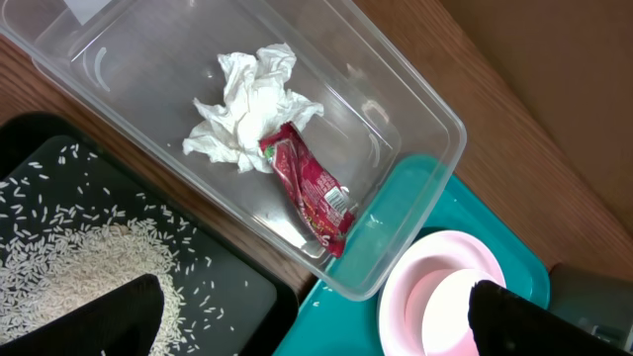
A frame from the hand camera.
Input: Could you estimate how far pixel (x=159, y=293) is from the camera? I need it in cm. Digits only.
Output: 9.6
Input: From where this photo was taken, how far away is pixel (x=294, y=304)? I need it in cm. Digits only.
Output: 32.4
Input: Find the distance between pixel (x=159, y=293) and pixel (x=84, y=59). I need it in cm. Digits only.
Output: 27.2
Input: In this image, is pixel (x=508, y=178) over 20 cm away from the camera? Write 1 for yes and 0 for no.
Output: 1
